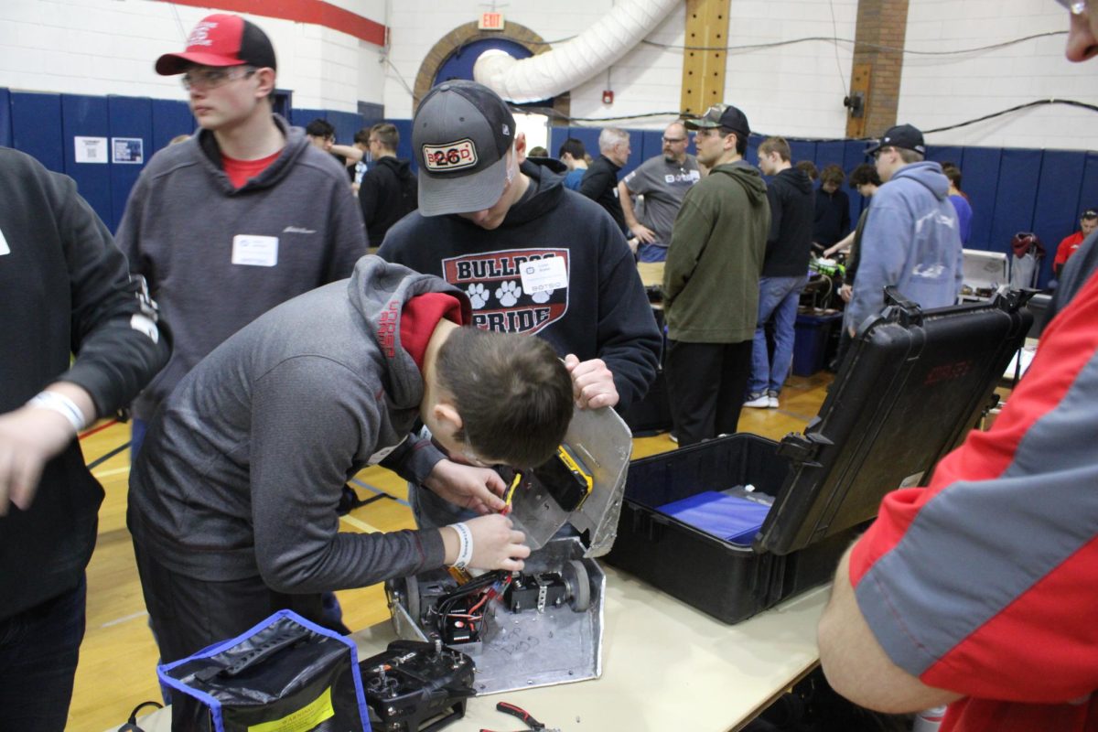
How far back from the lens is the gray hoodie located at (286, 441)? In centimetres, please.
~198.9 centimetres.

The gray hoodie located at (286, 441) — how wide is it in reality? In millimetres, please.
~506 millimetres.

